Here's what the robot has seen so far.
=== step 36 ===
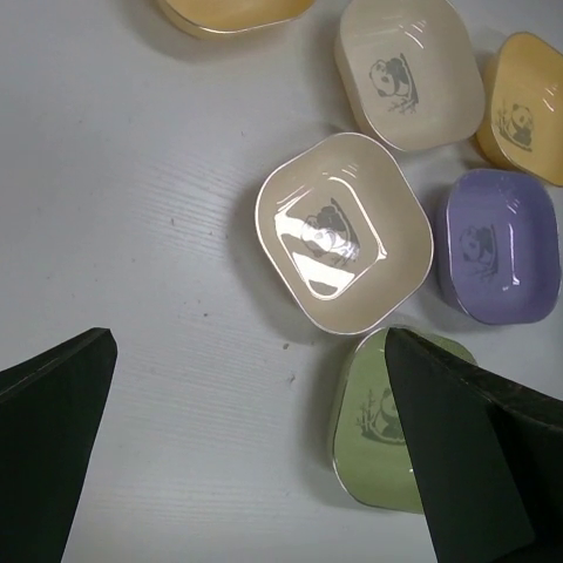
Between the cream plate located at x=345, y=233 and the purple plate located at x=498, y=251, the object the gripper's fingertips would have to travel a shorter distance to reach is the cream plate.
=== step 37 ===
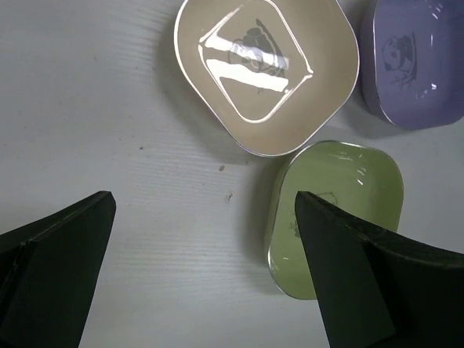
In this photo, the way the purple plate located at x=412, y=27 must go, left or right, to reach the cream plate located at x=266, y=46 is left.
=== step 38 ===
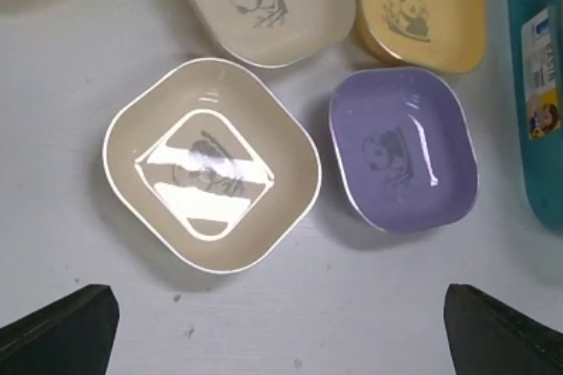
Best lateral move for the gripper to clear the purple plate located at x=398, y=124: left.
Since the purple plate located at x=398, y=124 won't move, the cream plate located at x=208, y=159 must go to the right in the image to meet it.
